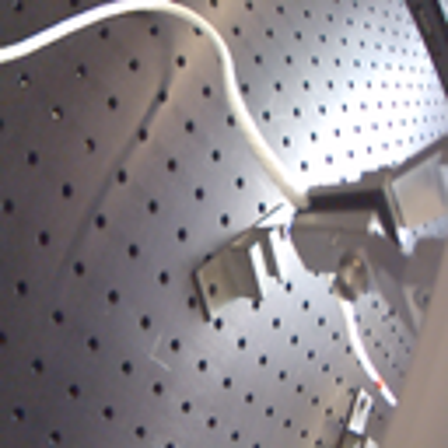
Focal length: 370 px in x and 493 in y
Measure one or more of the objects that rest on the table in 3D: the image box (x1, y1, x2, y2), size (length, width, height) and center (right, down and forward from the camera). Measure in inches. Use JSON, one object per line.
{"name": "metal bracket", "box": [196, 206, 294, 318], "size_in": [3.5, 1.7, 1.1], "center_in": [1.0, 0.9, 10.2]}

